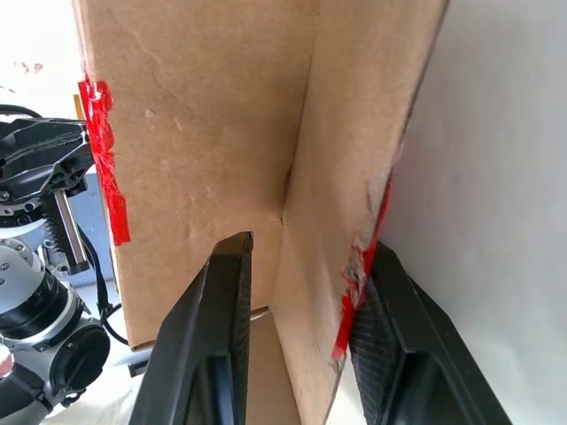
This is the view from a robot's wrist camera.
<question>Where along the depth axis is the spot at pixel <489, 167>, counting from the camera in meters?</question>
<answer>About 0.070 meters from the camera.</answer>
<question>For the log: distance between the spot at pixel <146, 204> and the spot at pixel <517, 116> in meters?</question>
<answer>That's roughly 0.088 meters.</answer>
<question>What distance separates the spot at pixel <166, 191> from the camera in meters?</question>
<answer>About 0.097 meters from the camera.</answer>
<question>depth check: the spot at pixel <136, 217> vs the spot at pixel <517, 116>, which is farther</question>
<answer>My answer is the spot at pixel <136, 217>.</answer>
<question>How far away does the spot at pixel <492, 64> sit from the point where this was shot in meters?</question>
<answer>The depth is 0.066 meters.</answer>
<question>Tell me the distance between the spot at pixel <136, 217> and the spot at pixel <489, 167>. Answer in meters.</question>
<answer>The distance is about 0.087 meters.</answer>
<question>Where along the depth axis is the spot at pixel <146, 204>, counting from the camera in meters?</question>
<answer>Somewhere near 0.096 meters.</answer>
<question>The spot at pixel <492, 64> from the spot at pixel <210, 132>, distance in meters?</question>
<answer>roughly 0.064 meters</answer>
